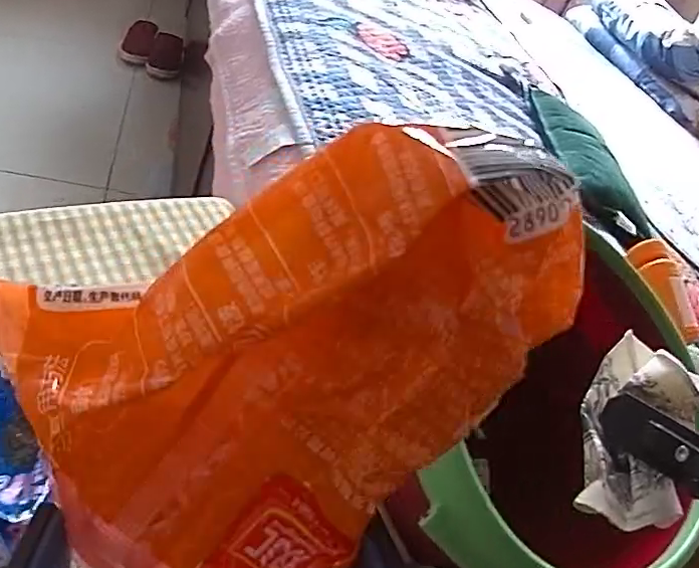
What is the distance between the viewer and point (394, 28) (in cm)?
86.3

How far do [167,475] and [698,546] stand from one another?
1.284ft

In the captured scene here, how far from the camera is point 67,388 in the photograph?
96 millimetres

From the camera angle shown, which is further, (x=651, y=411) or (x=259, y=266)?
(x=651, y=411)

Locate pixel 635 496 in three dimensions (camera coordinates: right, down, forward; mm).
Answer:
(107, 71, 197)

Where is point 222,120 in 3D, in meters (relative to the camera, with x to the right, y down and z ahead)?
(-0.134, -0.183, 0.658)

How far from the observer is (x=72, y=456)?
9.4 centimetres

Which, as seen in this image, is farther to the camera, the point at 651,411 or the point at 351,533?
the point at 651,411

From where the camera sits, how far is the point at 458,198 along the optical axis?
0.092 meters

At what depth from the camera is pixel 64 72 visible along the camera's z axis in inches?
52.10

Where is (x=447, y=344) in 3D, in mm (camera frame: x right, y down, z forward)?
(16, 9, 98)

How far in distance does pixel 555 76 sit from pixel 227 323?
1.276 metres

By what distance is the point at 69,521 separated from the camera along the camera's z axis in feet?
0.316

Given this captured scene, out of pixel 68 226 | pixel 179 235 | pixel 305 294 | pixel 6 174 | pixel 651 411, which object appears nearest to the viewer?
pixel 305 294

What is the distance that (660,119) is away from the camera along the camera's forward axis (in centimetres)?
156.5

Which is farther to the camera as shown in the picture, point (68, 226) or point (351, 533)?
point (68, 226)

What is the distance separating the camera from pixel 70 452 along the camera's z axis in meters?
0.094

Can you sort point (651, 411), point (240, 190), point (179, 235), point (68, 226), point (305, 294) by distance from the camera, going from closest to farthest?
point (305, 294) → point (651, 411) → point (68, 226) → point (179, 235) → point (240, 190)

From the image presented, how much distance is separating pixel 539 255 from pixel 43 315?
0.087 meters

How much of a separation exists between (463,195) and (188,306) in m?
0.045

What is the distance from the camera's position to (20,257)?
34.4 cm

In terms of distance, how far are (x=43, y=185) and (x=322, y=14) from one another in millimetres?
623

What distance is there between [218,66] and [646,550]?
2.290ft
